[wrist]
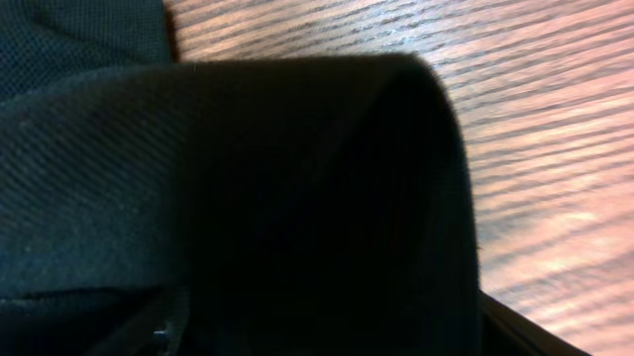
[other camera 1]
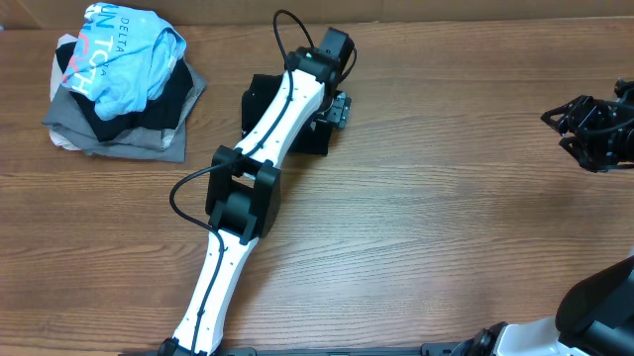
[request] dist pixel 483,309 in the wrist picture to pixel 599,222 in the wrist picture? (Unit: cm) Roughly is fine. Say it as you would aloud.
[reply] Six centimetres.
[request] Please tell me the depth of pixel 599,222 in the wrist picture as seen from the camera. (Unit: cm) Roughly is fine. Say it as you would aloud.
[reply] Ten centimetres.
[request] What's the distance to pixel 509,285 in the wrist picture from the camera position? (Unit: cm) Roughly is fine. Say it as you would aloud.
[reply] Eleven centimetres.
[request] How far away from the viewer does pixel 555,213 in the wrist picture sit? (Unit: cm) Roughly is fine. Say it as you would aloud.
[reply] Ten centimetres.
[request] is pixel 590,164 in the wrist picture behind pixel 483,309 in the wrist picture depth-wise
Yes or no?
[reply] Yes.
